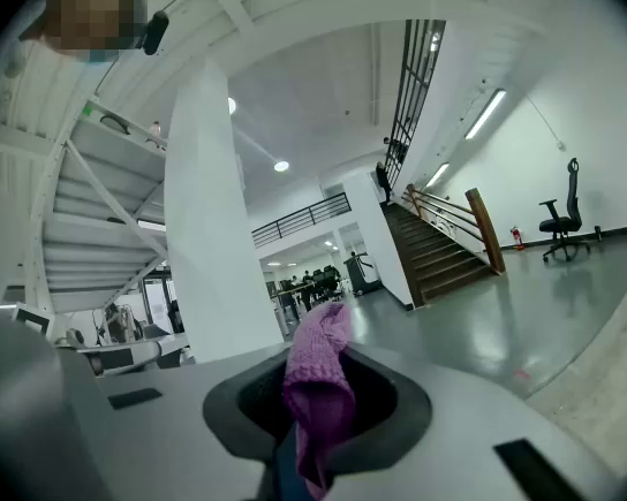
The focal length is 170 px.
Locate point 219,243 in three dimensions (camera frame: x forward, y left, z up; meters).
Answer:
(0.550, 0.316, 0.025)

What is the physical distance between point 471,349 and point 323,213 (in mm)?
5652

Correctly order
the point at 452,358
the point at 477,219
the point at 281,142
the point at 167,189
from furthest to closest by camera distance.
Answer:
the point at 281,142 > the point at 477,219 > the point at 452,358 > the point at 167,189

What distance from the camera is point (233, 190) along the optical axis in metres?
0.688

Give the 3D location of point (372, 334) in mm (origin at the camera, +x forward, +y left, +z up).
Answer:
(1768, -663, -950)

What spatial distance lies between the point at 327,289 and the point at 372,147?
16.439 ft

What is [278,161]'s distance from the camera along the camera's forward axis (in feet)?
17.996

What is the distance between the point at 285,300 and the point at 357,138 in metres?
5.703

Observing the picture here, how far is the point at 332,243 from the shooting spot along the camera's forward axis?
19.677ft

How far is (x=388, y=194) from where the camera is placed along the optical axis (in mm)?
5024

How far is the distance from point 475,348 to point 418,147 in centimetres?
336.9

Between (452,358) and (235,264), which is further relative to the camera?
(452,358)

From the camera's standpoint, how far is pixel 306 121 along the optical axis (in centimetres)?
434.7

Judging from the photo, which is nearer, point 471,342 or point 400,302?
point 471,342

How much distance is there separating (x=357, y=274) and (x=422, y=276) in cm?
209.9

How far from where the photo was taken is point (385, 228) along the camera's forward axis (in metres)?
2.185

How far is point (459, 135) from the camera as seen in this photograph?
7.458 ft

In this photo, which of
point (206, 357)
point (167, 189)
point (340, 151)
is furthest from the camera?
point (340, 151)

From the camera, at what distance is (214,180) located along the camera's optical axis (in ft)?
1.999

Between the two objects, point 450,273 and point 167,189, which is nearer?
point 167,189

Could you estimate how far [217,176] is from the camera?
0.626 metres

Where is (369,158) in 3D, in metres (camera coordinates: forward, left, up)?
(5.660, -1.974, 3.340)

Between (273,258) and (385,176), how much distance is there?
4850 millimetres
